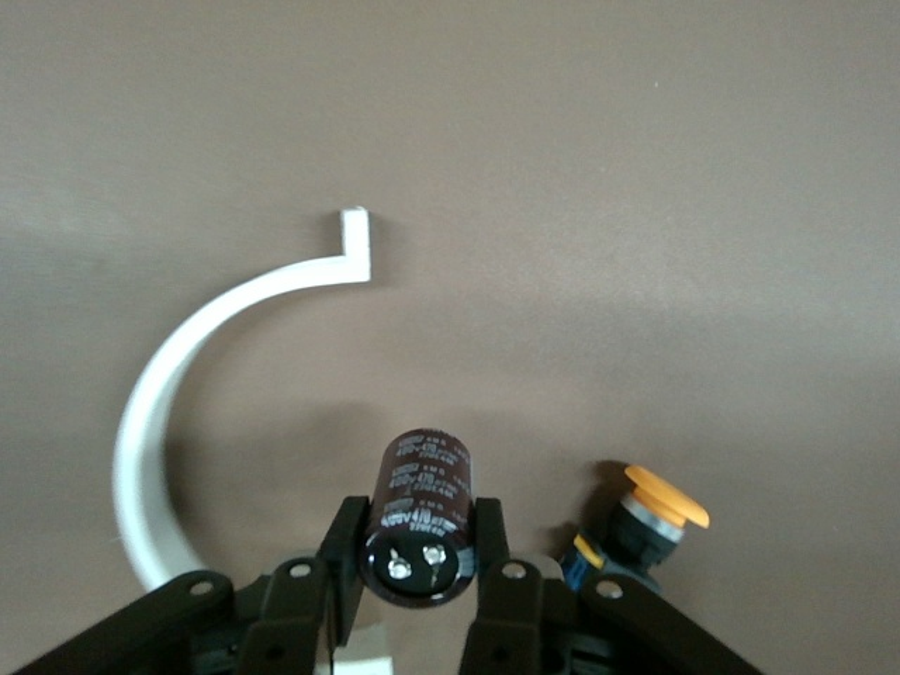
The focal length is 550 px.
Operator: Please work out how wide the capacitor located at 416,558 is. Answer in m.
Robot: roughly 0.026 m
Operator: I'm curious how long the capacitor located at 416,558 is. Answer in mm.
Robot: roughly 51 mm
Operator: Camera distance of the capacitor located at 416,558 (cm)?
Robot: roughly 13.3 cm
